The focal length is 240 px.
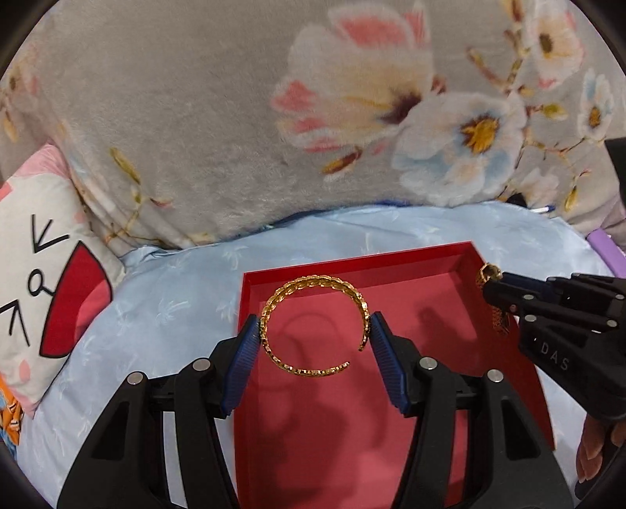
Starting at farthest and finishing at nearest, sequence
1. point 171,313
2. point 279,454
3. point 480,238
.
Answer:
point 480,238
point 171,313
point 279,454

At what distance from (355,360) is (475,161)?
30.9cm

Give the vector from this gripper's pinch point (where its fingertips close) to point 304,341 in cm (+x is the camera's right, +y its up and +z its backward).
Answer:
(-0.8, -4.9, -8.9)

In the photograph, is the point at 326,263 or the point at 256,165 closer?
the point at 326,263

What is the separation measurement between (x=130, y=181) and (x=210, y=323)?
0.232 m

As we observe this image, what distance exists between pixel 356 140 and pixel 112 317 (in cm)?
39.8

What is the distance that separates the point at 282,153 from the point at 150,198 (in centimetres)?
20.5

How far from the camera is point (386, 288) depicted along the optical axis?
0.251 meters

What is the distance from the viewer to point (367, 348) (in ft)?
0.680

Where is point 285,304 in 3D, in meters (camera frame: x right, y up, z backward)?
(-0.030, -0.053, -0.250)

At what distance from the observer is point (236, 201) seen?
12.45 inches

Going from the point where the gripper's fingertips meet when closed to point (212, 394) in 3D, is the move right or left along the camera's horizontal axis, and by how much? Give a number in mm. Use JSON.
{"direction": "left", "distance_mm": 32}

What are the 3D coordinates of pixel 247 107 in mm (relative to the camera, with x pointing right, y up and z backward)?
(-69, 154, -214)

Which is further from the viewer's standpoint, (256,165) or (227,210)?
(227,210)

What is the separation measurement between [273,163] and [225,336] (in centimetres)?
20.6

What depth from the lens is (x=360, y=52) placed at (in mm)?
169

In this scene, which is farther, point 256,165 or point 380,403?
point 256,165

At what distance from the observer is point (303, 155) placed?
269mm

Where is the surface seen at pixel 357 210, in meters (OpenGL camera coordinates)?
(0.062, 0.062, -0.333)

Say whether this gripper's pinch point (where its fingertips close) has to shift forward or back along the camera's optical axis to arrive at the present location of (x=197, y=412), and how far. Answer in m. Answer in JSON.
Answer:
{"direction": "back", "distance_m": 0.081}

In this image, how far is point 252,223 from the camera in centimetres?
35.2

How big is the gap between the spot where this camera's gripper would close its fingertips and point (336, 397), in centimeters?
10.3

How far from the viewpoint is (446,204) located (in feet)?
1.115

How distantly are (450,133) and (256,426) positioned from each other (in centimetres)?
37.9

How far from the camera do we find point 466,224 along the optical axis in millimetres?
292

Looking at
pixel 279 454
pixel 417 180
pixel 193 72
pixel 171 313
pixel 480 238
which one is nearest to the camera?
pixel 279 454

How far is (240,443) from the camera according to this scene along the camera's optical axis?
0.123 metres
